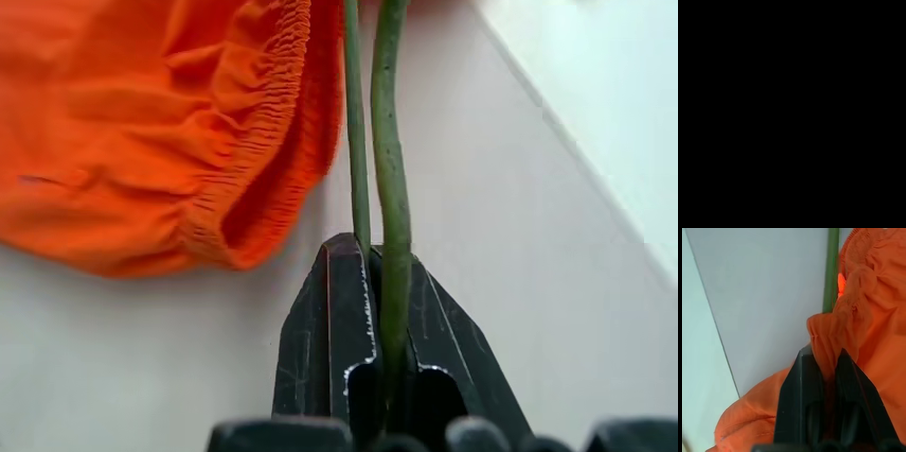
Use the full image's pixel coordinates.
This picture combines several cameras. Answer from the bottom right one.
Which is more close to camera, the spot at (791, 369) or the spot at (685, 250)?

The spot at (791, 369).

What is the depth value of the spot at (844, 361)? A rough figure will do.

7 centimeters.

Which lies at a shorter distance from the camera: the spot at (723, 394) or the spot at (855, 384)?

The spot at (855, 384).

